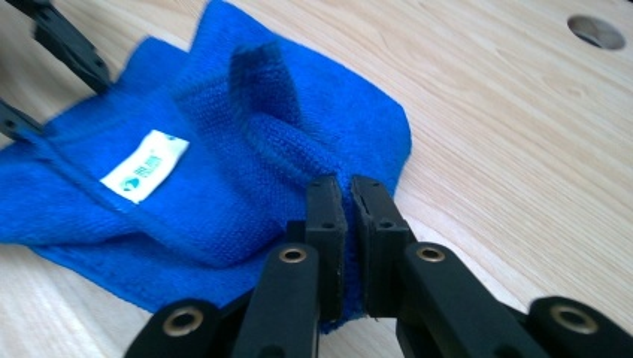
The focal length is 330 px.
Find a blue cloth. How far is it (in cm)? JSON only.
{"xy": [284, 123], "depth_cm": 12.3}
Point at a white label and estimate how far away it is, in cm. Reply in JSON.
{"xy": [139, 175], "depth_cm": 12.7}
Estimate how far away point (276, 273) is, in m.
0.063
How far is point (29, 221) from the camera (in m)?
0.104
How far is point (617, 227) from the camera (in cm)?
17.9
